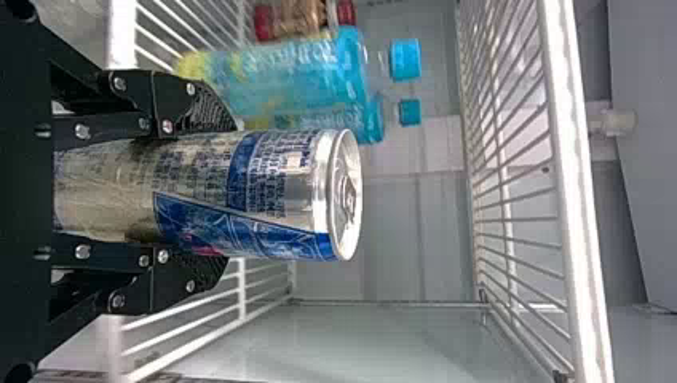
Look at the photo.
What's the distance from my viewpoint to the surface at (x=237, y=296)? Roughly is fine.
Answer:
About 39 centimetres from the camera.
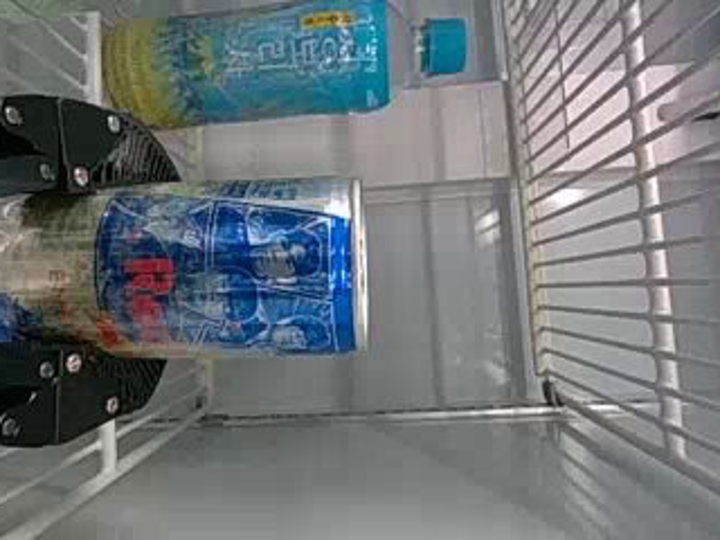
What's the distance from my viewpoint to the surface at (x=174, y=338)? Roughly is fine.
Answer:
About 14 centimetres from the camera.
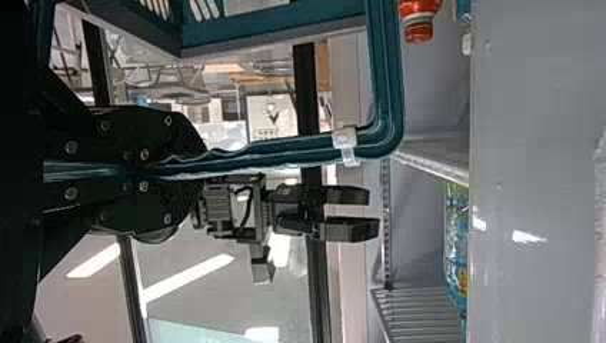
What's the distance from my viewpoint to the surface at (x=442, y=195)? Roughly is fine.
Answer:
About 57 centimetres from the camera.
